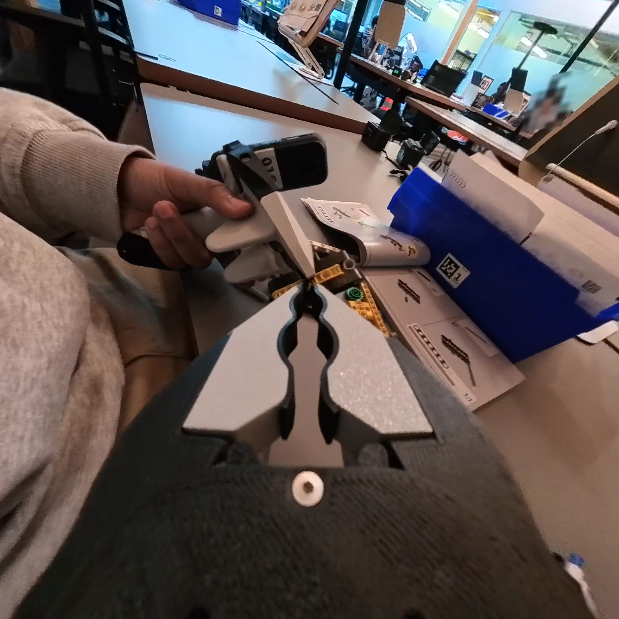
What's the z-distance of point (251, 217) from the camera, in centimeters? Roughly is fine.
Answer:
about 18 centimeters
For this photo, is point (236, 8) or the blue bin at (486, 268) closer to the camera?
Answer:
the blue bin at (486, 268)
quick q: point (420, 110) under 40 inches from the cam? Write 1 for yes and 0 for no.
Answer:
0
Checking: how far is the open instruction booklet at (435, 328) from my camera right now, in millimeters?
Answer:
about 300 millimeters
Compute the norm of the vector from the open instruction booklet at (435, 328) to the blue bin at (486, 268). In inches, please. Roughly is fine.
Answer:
about 4 inches
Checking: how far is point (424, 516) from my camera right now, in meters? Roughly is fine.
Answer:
about 0.05 meters
